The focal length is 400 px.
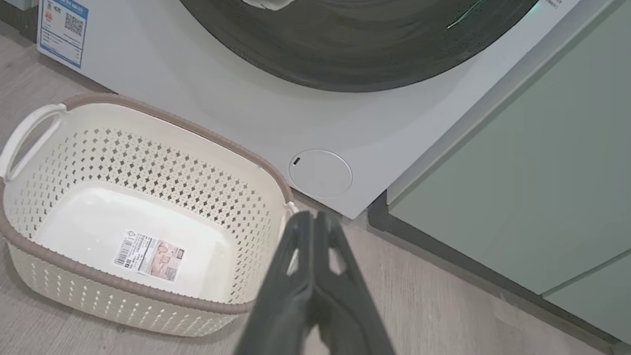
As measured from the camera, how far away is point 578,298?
0.83 meters

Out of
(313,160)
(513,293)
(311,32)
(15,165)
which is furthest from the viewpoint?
(513,293)

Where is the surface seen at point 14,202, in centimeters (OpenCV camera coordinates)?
(-30.8, 2.6, 41.0)

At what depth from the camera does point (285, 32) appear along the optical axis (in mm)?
507

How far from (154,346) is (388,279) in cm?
43.2

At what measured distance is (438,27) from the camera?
0.46 metres

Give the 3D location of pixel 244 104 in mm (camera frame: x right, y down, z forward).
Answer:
(-111, -115, 632)

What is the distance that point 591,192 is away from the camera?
63.3 centimetres

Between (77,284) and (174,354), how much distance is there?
0.16 m

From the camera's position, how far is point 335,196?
0.73 meters

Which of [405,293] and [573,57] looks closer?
[573,57]

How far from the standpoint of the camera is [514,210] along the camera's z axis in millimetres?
689

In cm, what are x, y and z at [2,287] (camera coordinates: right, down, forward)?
(-34.9, 12.3, 44.4)

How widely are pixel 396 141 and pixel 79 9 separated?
50.5 cm

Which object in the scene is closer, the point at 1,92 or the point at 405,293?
the point at 1,92

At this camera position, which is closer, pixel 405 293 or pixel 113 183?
pixel 113 183

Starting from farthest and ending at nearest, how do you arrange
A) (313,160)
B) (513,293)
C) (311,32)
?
(513,293) → (313,160) → (311,32)

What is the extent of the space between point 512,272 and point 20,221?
0.83m

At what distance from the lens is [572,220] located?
68.3 cm

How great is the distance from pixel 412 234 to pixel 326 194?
21.8 cm

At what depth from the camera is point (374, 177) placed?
68.4cm

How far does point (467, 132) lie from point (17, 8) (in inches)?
28.79

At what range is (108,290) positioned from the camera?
15.33 inches
